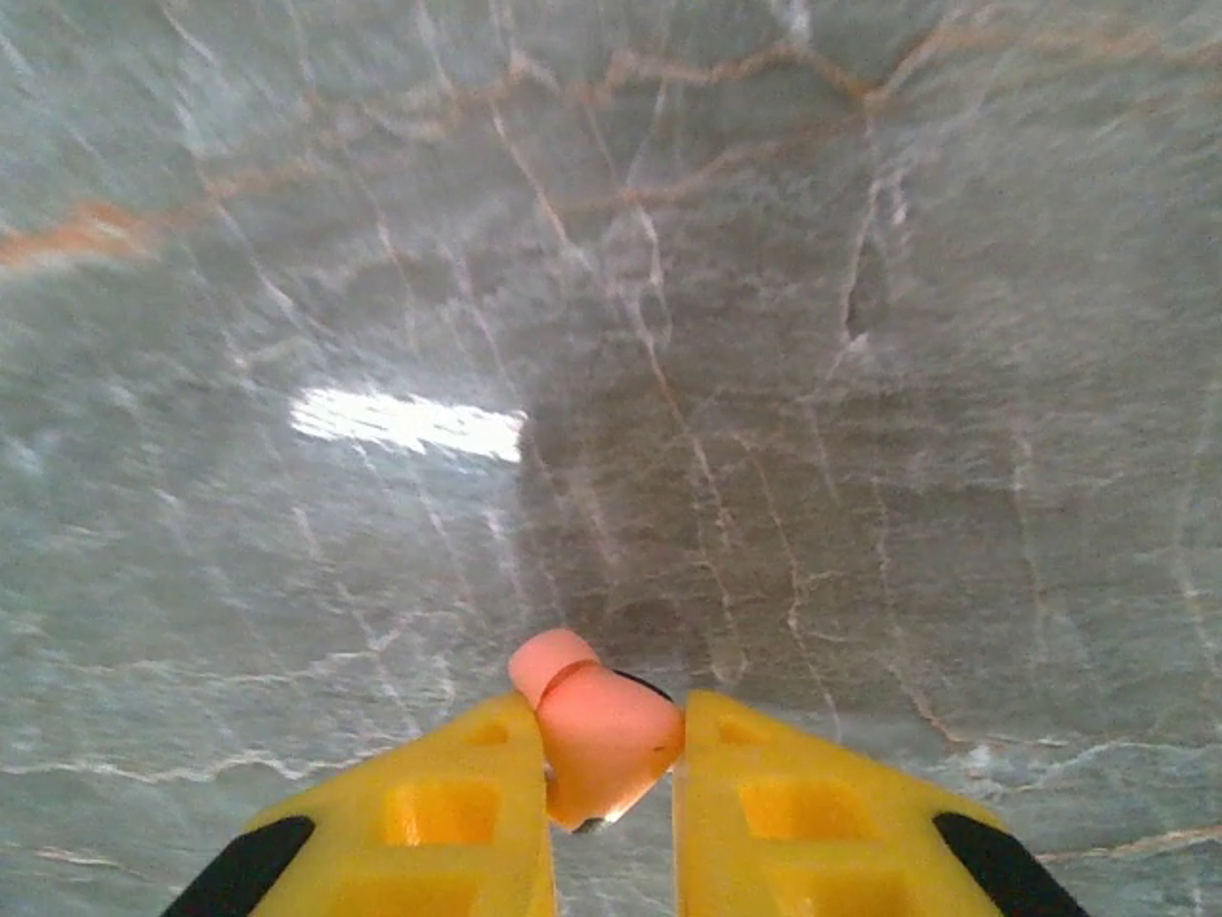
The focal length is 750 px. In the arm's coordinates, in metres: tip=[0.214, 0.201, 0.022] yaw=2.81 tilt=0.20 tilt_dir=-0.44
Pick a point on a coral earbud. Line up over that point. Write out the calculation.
Coral earbud: at (583, 717)
Where the gripper would land: (621, 733)
Error right in the picture ~ -0.004 m
Error up in the picture ~ 0.007 m
Picture right, in the arm's axes = (cos(yaw), sin(yaw)) = (cos(2.81), sin(2.81)) = (-0.946, 0.326)
Picture up, in the arm's axes = (-sin(yaw), cos(yaw)) = (-0.326, -0.946)
Move = error right * picture right + error up * picture up = -0.004 * (-0.946, 0.326) + 0.007 * (-0.326, -0.946) = (0.002, -0.008) m
New position = tip + move = (0.214, 0.201) + (0.002, -0.008) = (0.216, 0.193) m
Length of the move = sqrt(0.002**2 + (-0.008)**2) = 0.008 m
Lined up before the move (within 0.02 m)? 0.008 < 0.02, so yes
